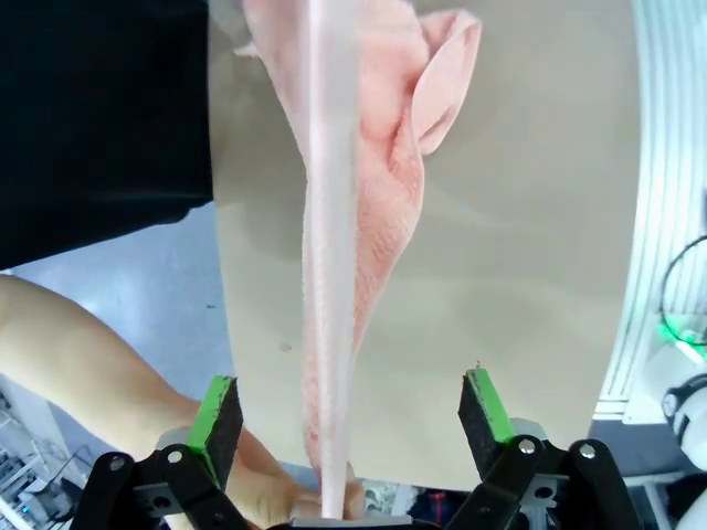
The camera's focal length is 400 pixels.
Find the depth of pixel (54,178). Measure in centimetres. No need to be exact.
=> 34cm
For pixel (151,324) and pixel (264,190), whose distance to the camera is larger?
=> Pixel (151,324)
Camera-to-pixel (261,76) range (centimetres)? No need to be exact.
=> 51cm
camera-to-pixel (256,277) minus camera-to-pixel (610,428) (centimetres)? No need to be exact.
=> -91cm
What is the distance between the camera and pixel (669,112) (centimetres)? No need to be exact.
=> 48cm
